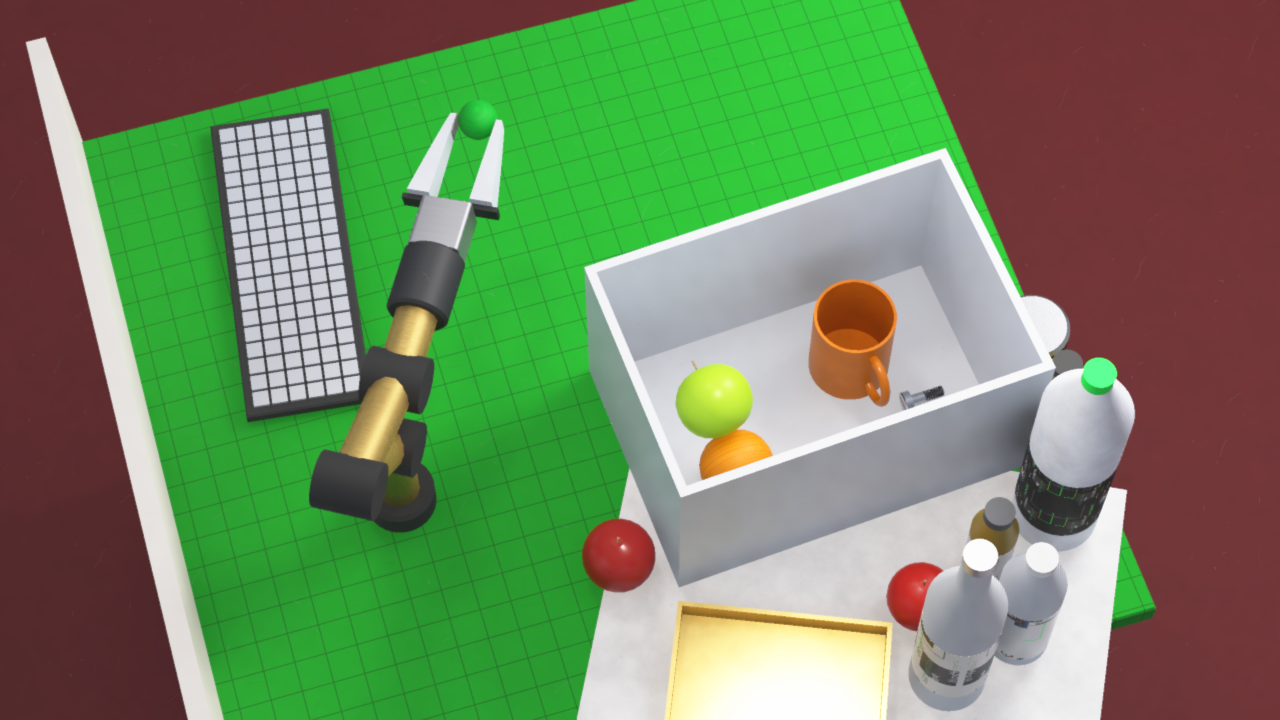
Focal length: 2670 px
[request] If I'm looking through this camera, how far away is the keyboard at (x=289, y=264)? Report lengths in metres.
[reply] The estimated depth of the keyboard at (x=289, y=264) from the camera is 2.82 m.
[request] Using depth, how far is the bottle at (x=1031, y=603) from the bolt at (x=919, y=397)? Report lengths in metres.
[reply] The bottle at (x=1031, y=603) and the bolt at (x=919, y=397) are 0.32 m apart.
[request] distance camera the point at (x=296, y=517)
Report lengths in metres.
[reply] The distance between the lens and the point at (x=296, y=517) is 2.70 m.
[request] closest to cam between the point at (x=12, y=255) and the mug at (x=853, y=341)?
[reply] From the camera's viewpoint, the closer of the point at (x=12, y=255) and the mug at (x=853, y=341) is the mug at (x=853, y=341).
